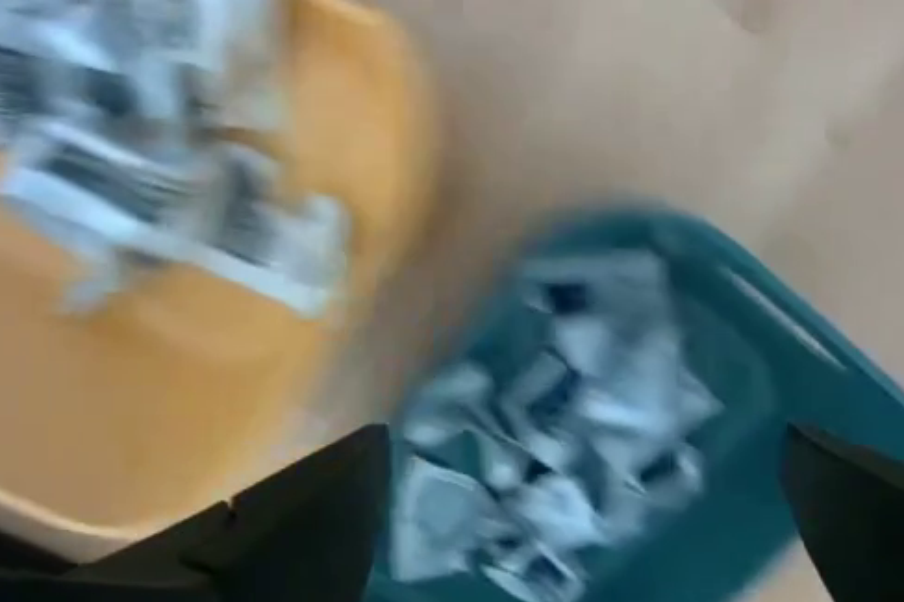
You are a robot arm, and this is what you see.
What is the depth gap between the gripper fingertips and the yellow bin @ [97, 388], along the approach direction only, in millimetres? 62 millimetres.
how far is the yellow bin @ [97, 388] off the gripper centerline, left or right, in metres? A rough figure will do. 0.14 metres left.
